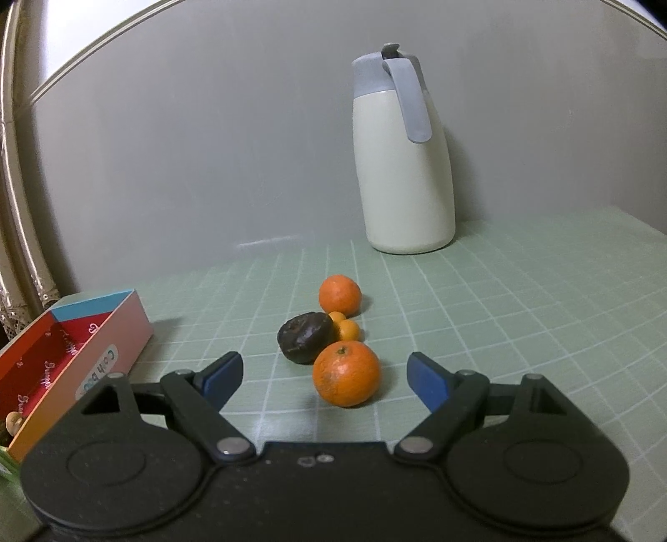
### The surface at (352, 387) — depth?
Approx. 173 mm.

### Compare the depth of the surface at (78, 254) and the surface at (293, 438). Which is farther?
The surface at (78, 254).

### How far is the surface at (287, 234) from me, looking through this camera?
Approx. 533 mm.

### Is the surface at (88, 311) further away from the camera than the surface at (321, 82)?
No.

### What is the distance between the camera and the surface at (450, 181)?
Approx. 373 mm.

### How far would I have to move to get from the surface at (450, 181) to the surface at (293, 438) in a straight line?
Approx. 357 mm.

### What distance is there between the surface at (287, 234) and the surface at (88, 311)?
Approx. 346 mm.

